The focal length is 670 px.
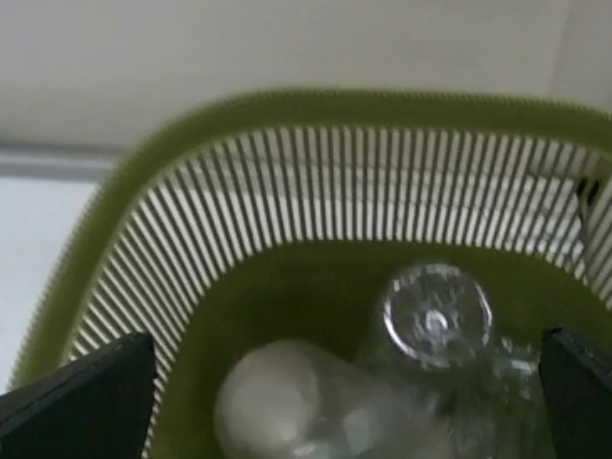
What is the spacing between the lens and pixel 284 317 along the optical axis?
0.381 meters

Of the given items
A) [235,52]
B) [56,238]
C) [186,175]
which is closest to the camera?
[186,175]

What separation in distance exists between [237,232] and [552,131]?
154 mm

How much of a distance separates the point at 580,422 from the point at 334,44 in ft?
1.598

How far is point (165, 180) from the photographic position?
0.287m

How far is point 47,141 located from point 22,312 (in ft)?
0.692

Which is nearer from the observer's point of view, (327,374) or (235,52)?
(327,374)

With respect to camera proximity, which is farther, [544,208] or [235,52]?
[235,52]

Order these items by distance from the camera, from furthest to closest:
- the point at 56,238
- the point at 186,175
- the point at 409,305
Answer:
the point at 56,238
the point at 409,305
the point at 186,175

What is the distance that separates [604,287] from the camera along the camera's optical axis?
316 mm

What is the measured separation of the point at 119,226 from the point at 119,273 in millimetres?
19

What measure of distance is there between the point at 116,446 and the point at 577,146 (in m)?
0.230

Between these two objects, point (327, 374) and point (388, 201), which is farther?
point (327, 374)

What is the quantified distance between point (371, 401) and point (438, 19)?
1.022ft

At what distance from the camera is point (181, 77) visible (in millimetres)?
620

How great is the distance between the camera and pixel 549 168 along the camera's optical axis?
296 mm

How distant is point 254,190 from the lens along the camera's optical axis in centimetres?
32.1

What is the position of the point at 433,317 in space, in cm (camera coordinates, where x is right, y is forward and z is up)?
(6.9, 35.1, -4.7)

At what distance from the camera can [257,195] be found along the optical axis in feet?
1.063

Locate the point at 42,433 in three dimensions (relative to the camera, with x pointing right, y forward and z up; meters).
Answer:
(-0.039, 0.101, -0.030)

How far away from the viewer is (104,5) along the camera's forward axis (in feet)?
1.863

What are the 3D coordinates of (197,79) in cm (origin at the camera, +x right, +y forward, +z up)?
(-9.7, 61.8, 13.5)

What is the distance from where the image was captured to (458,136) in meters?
0.295
